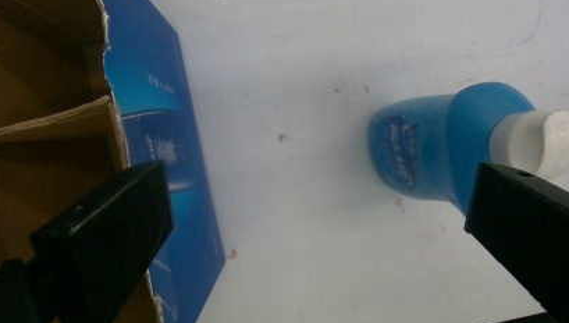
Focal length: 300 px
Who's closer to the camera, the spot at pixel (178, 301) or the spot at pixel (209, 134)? the spot at pixel (178, 301)
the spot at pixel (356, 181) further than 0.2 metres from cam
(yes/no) yes
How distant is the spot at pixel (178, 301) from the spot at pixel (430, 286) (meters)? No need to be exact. 0.27 metres
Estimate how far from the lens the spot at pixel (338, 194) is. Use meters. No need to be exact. 0.32 metres
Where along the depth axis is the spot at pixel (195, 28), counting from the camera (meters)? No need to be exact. 0.31 metres
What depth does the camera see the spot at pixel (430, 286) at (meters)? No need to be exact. 0.33 metres
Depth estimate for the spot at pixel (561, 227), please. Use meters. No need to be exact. 0.06 metres
